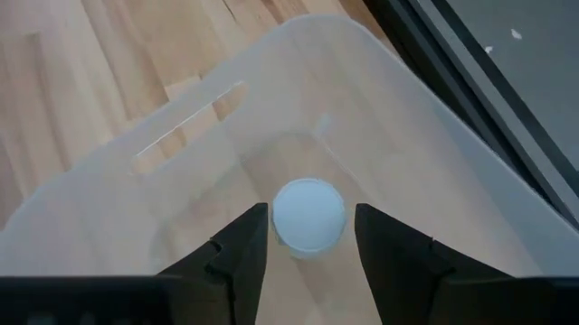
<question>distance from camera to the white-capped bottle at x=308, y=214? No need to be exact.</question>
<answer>10 centimetres</answer>
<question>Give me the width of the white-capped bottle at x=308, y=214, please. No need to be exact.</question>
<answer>3 centimetres</answer>
